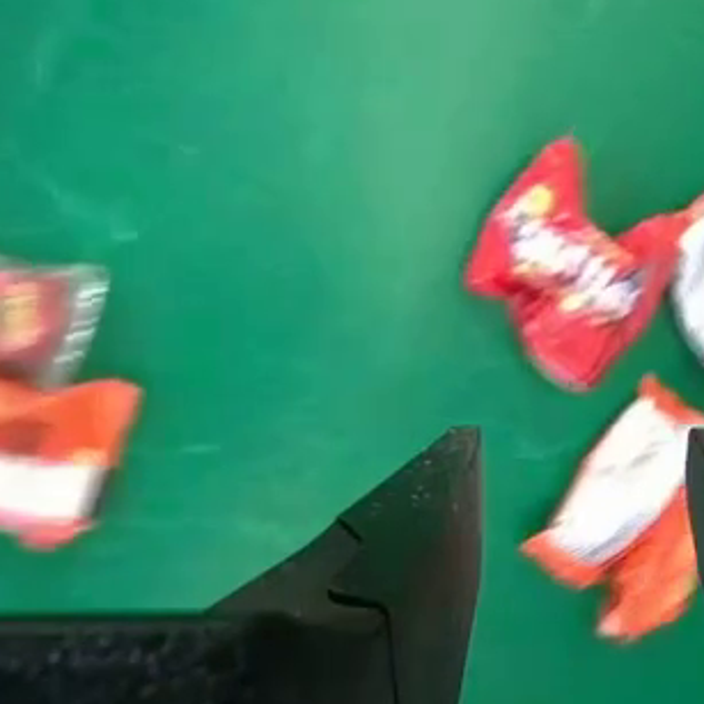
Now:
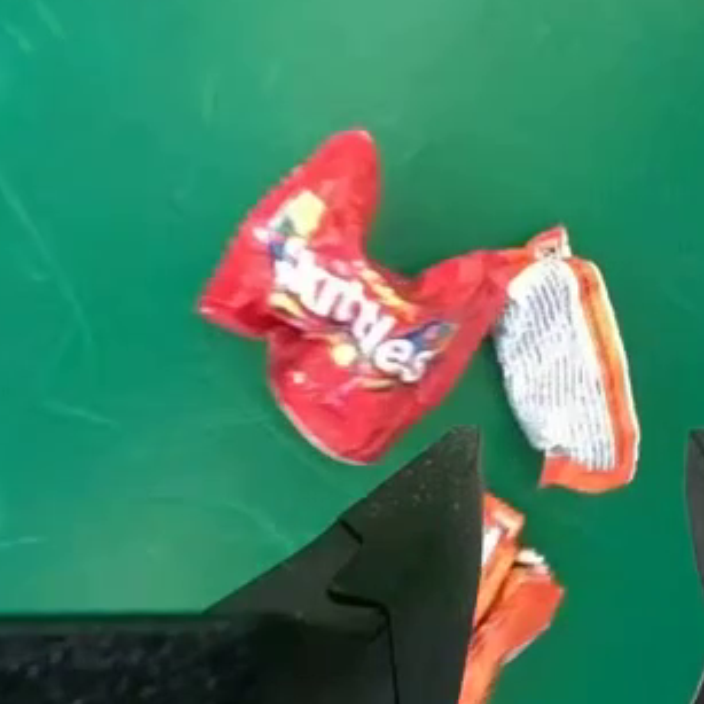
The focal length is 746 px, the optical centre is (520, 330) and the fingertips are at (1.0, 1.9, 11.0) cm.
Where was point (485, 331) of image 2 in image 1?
[666, 276]
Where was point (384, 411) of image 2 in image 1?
[603, 344]
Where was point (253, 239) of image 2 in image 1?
[499, 227]
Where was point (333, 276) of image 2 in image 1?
[569, 241]
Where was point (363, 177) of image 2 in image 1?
[577, 168]
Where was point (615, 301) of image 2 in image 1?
out of view
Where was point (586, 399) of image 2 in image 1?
out of view
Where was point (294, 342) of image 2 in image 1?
[533, 300]
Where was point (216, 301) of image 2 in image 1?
[474, 276]
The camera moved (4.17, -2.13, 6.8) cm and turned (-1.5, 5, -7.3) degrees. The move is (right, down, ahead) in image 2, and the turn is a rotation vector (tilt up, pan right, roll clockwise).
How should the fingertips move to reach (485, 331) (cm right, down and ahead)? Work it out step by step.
In image 1: (666, 276)
Lens distortion: small
Without the rotation = (666, 276) rotated by (1.5, -5, 7.3) degrees = (607, 272)
Shift in x = 607 - 485 = 122 px
Pixels from centre = 607 - 520 = 87 px
Depth = (focal length · move right - pixels from centre · move ahead) / shift = (746 · 4.17 - 87 · 6.8) / 122 = (3110.82 - 591.6) / 122 = 2519.22 / 122 = 20.6 cm
Right of the camera = (x - centre x) · depth / focal length = (485 - 520) · 20.6 / 746 = -1.0 cm
Down from the camera = (y - centre y) · depth / focal length = (331 - 330) · 20.6 / 746 = 0.0 cm
From the fingertips = (right, down, depth) - fingertips = (-1.0, 0.0, 20.6) - (1.0, 1.9, 11.0) = (-2.0, -1.9, 9.6) cm
Between the fingers? no
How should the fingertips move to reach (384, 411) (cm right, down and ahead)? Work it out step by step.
In image 1: (603, 344)
Lens distortion: small
Without the rotation = (603, 344) rotated by (1.5, -5, 7.3) degrees = (537, 331)
Shift in x = 537 - 384 = 153 px
Pixels from centre = 537 - 520 = 17 px
Depth = (focal length · move right - pixels from centre · move ahead) / shift = (746 · 4.17 - 17 · 6.8) / 153 = (3110.82 - 115.6) / 153 = 2995.22 / 153 = 19.6 cm
Right of the camera = (x - centre x) · depth / focal length = (384 - 520) · 19.6 / 746 = -3.6 cm
Down from the camera = (y - centre y) · depth / focal length = (411 - 330) · 19.6 / 746 = 2.1 cm
From the fingertips = (right, down, depth) - fingertips = (-3.6, 2.1, 19.6) - (1.0, 1.9, 11.0) = (-4.6, 0.2, 8.6) cm
Between the fingers? no
